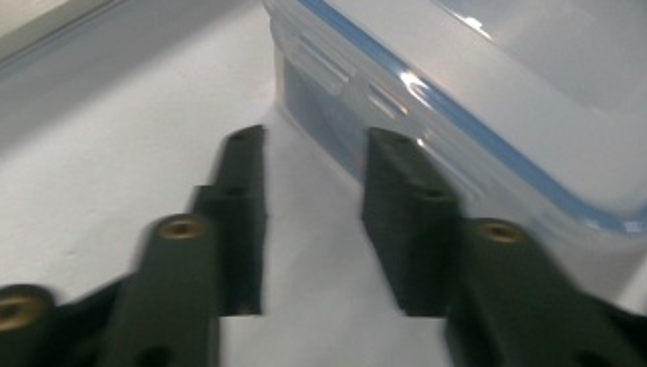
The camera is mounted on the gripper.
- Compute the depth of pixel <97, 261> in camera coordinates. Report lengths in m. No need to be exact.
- Estimated at 0.14 metres.
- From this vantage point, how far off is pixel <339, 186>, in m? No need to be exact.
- Depth: 0.17 metres.
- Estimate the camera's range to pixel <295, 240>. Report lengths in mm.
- Close to 155 millimetres.
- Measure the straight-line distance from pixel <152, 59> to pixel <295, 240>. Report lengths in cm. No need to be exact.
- ~10 centimetres
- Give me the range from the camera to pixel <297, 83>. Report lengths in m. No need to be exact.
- 0.16 metres, roughly.
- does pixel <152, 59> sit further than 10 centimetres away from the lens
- Yes
